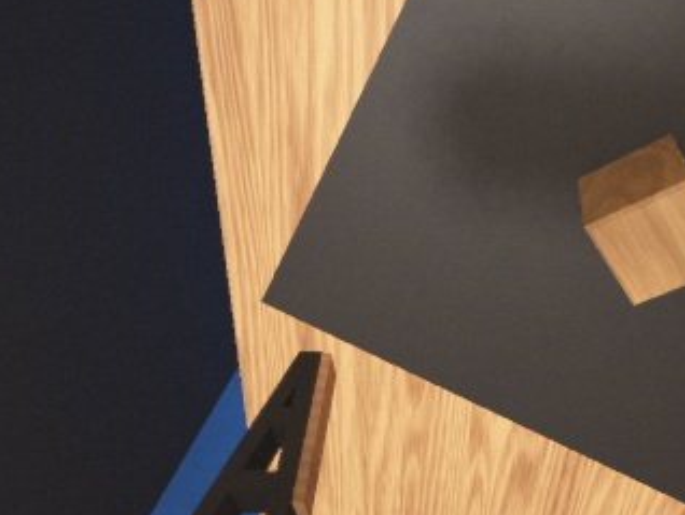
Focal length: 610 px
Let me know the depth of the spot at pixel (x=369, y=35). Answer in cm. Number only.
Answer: 19.3
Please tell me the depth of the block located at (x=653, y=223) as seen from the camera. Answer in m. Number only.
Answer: 0.165
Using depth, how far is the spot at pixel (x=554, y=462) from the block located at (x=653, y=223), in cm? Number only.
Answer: 15.9
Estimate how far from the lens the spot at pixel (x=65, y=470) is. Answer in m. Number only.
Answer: 0.820
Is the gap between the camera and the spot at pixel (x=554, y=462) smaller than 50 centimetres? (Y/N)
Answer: Y
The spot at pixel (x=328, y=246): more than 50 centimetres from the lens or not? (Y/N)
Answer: N
